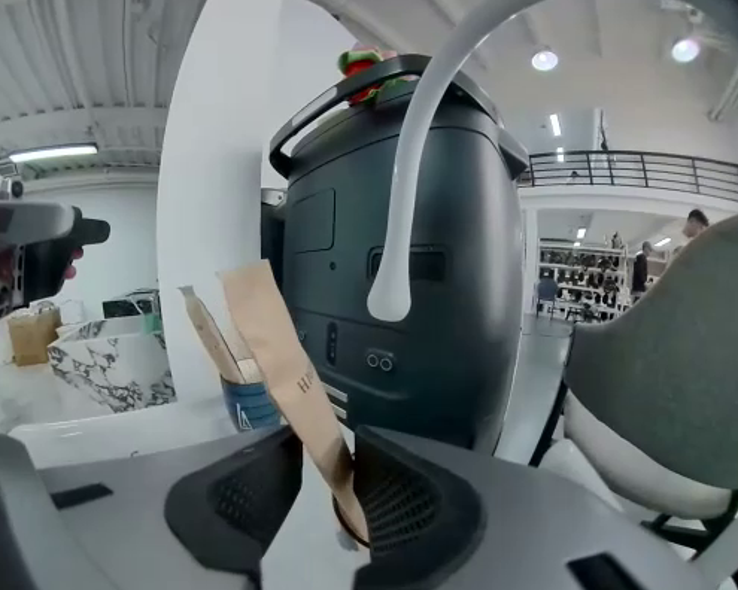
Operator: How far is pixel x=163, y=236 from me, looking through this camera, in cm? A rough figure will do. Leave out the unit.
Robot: 35
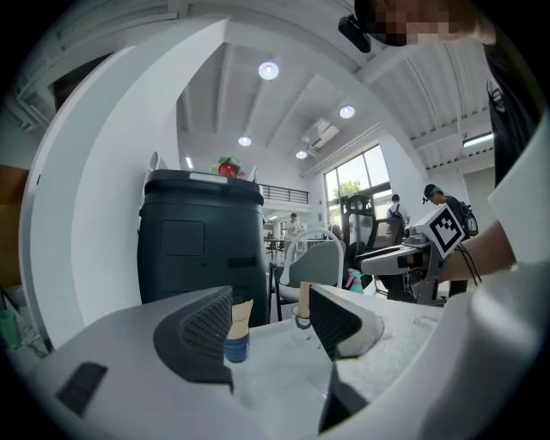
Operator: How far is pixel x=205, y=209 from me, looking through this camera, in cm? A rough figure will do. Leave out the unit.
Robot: 45
